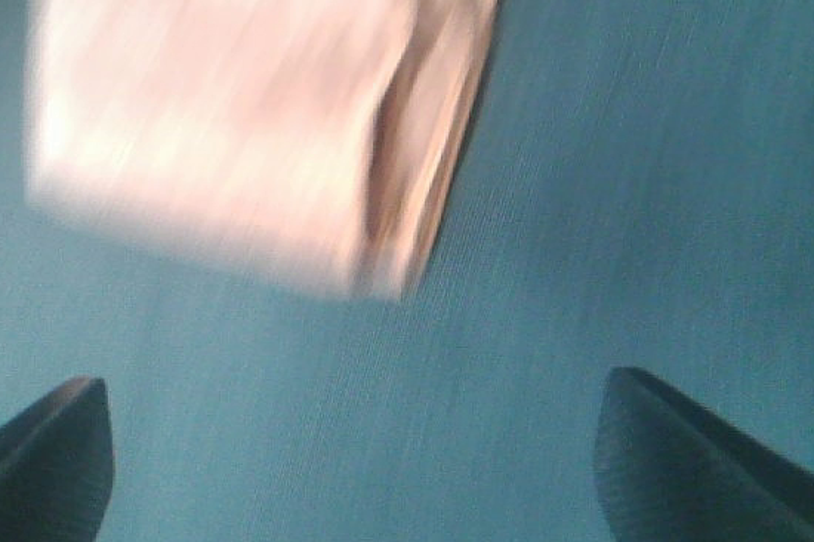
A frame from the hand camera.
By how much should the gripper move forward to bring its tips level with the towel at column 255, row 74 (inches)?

7.5 inches

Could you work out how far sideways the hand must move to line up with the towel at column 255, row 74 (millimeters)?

33 millimeters to the left

